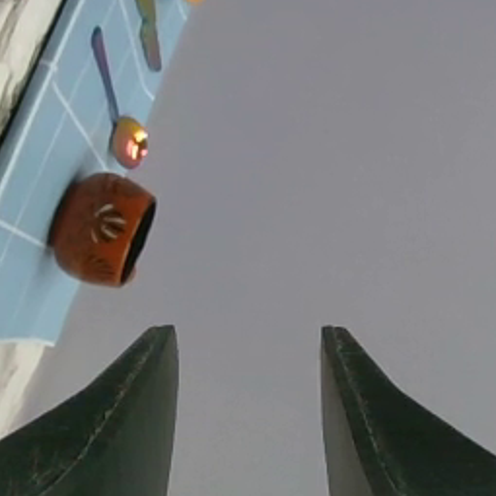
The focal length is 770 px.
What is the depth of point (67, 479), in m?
0.08
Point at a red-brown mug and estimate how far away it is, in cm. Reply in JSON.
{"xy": [106, 214], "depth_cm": 53.0}
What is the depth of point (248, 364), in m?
0.72
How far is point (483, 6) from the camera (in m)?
0.78
